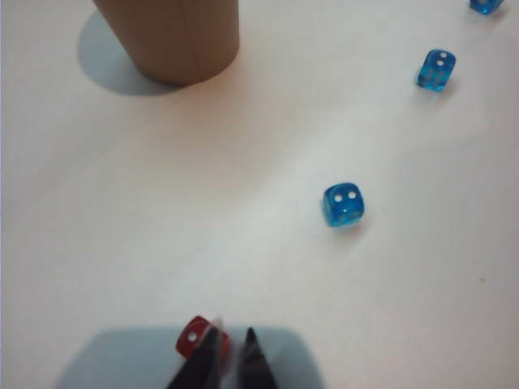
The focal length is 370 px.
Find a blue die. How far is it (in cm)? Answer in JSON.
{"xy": [343, 203], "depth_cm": 12.3}
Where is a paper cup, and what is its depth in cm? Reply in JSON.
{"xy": [175, 36], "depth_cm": 13.9}
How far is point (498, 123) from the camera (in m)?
0.147
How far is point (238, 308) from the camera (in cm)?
12.1
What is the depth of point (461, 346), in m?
0.112
